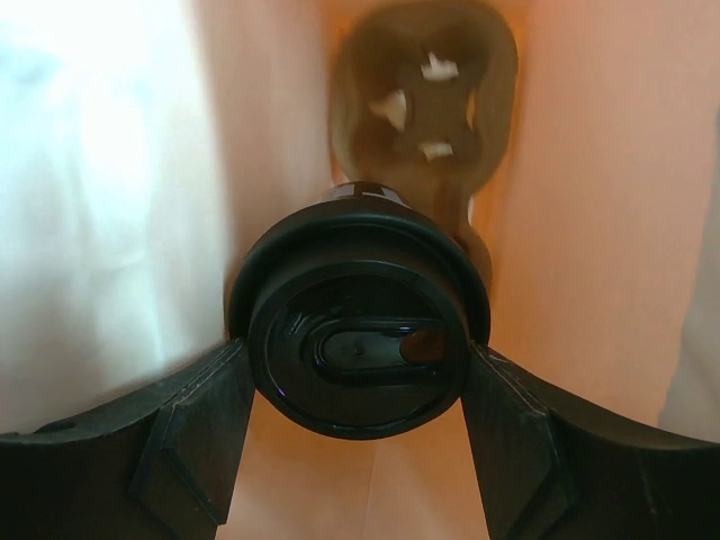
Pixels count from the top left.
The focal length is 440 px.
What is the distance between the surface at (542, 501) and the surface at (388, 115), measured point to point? 157 millimetres
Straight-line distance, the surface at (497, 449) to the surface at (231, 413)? 64 millimetres
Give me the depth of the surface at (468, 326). 143 millimetres
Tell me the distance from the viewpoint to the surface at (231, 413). 110 millimetres
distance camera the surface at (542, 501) 74 millimetres
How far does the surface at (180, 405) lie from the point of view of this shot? 82 millimetres
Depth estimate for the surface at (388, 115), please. 189 millimetres
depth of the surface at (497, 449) 98 millimetres
